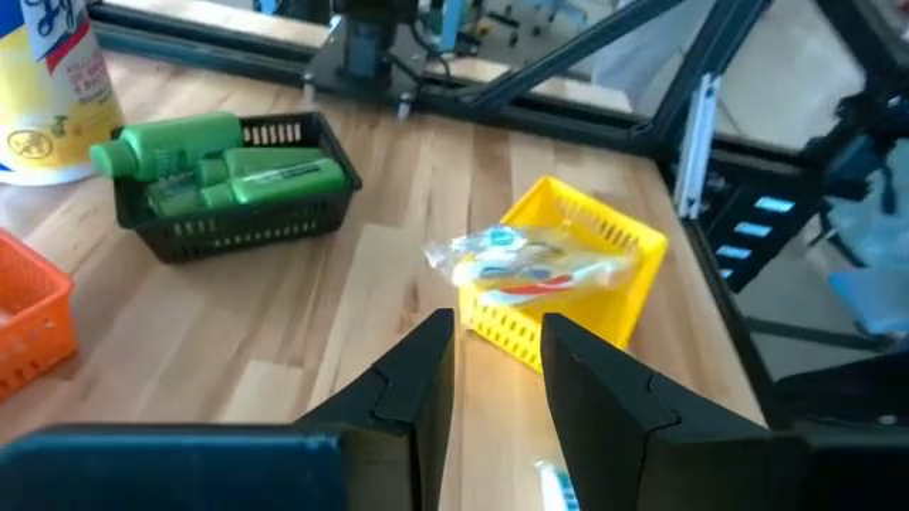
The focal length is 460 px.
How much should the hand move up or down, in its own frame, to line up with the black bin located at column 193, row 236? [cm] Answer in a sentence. The up/down offset of the black bin located at column 193, row 236 from the tool axis, in gripper coordinates, is 3.6 centimeters down.
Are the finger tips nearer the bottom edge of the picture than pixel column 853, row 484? No.
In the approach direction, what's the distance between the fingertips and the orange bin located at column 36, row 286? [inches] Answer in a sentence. Counting only the direction the gripper points, the orange bin located at column 36, row 286 is ahead of the jaw tips by 5.4 inches.
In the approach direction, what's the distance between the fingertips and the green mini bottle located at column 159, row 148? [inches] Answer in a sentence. Counting only the direction the gripper points, the green mini bottle located at column 159, row 148 is ahead of the jaw tips by 8.5 inches.
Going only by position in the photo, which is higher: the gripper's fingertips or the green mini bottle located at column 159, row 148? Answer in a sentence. The green mini bottle located at column 159, row 148 is higher in the photo.
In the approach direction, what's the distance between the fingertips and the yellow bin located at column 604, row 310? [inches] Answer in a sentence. Counting only the direction the gripper points, the yellow bin located at column 604, row 310 is ahead of the jaw tips by 9.2 inches.
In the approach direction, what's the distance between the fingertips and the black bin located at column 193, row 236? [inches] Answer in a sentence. Counting only the direction the gripper points, the black bin located at column 193, row 236 is ahead of the jaw tips by 7.8 inches.
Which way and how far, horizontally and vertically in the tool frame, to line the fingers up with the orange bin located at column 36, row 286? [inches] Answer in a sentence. The alignment correction needed for the orange bin located at column 36, row 286 in gripper coordinates is 9.7 inches to the left and 1.8 inches down.
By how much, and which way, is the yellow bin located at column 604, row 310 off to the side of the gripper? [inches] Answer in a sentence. Lining my fingers up with the yellow bin located at column 604, row 310 takes a sideways move of 4.1 inches to the right.
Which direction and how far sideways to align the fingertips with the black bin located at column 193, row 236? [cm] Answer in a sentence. The TCP must translate sideways to align with the black bin located at column 193, row 236, by 18.9 centimeters to the left.
